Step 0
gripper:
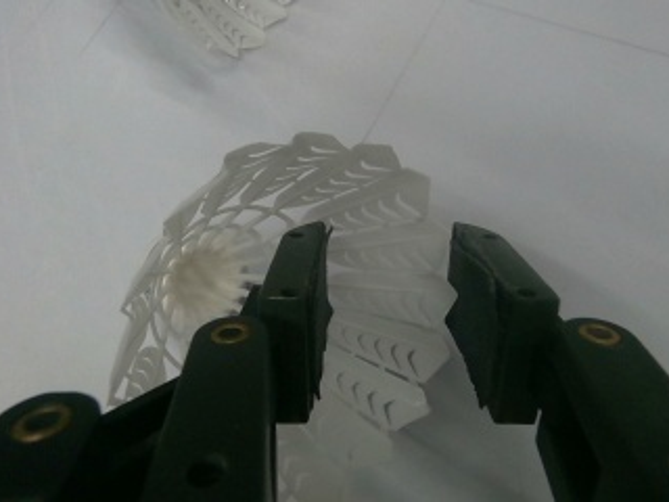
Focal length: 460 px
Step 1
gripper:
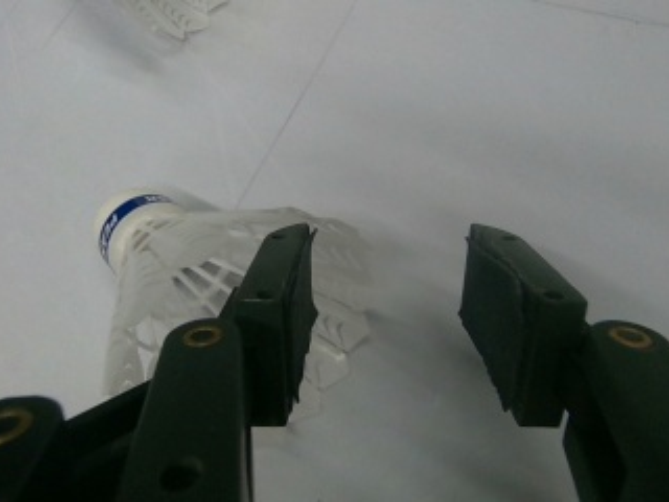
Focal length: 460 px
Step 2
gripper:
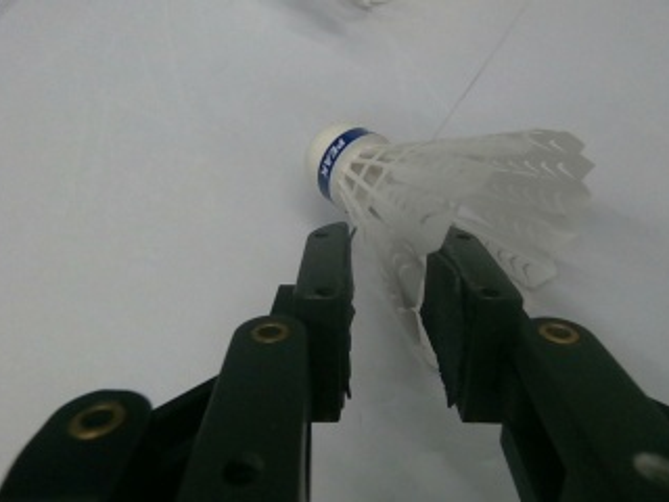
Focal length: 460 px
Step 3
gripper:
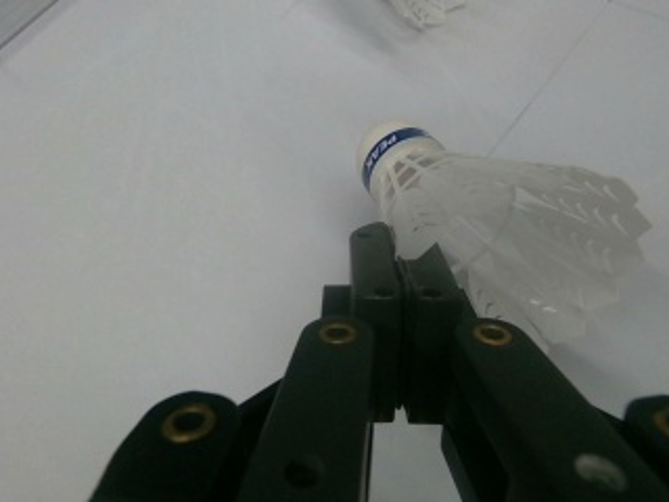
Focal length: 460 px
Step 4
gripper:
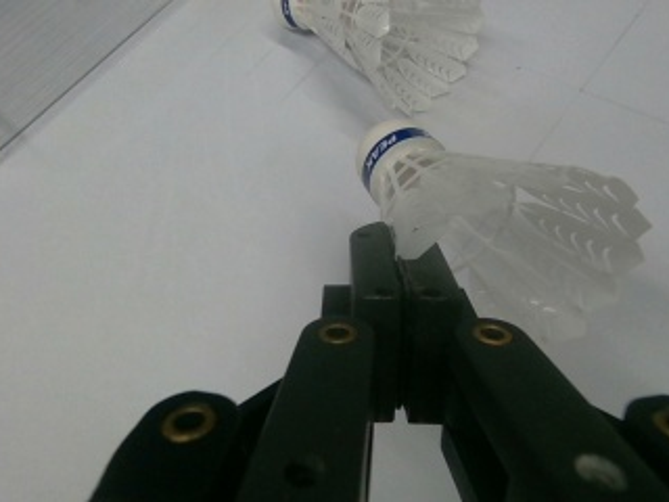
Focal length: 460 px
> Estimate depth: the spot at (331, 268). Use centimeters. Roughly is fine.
19 centimeters
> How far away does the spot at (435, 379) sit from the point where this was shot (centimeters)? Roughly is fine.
8 centimeters
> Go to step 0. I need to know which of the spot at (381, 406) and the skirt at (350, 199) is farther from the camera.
the skirt at (350, 199)
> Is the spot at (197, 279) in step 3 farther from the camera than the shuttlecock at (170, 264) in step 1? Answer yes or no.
yes
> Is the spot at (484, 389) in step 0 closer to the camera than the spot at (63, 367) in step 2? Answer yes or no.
yes
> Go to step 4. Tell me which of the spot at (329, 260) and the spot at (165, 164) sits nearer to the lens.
the spot at (329, 260)
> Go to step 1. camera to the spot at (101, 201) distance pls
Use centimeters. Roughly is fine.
16 centimeters
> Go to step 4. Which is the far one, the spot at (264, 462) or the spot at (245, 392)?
the spot at (245, 392)
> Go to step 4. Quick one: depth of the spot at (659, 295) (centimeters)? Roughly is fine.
15 centimeters
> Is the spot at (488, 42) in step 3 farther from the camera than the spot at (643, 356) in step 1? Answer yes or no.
yes
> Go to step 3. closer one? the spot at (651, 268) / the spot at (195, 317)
the spot at (651, 268)
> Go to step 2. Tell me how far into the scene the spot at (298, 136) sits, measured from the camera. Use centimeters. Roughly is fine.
17 centimeters
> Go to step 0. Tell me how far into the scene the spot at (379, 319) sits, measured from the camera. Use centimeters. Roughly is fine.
11 centimeters
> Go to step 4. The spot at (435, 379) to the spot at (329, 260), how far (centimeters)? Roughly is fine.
11 centimeters
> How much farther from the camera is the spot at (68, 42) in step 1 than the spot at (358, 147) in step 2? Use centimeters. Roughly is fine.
7 centimeters
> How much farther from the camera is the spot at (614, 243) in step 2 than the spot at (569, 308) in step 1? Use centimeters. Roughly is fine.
7 centimeters
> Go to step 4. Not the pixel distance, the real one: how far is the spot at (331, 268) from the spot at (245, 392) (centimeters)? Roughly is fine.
6 centimeters
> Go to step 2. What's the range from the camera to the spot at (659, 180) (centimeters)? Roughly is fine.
14 centimeters
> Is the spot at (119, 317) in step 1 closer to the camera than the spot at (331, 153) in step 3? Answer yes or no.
yes
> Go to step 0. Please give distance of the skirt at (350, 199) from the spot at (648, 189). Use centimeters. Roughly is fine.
8 centimeters
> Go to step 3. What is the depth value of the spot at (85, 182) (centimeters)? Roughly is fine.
20 centimeters
